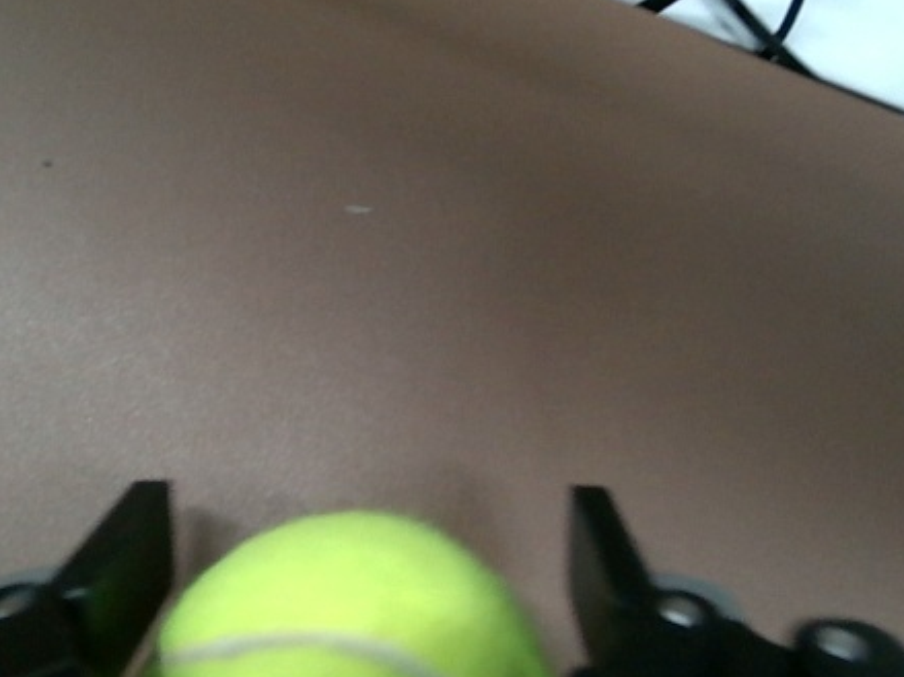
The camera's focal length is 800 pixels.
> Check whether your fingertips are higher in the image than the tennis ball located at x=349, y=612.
Yes
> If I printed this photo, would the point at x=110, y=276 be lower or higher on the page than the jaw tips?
Higher
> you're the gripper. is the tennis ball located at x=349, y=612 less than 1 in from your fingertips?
No
